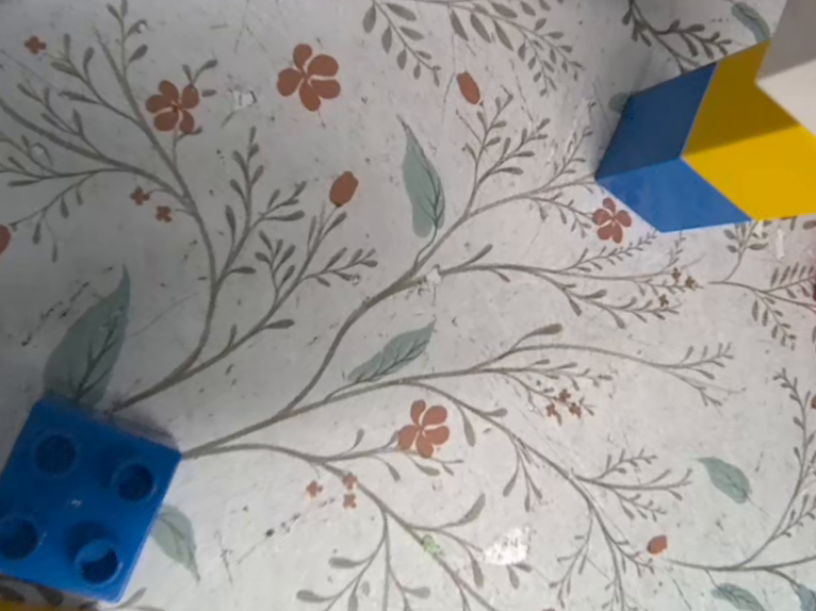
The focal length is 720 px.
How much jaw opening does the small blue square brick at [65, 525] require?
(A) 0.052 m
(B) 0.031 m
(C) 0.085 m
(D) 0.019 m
(B) 0.031 m

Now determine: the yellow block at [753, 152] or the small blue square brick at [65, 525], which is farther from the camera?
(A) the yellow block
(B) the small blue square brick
(A) the yellow block

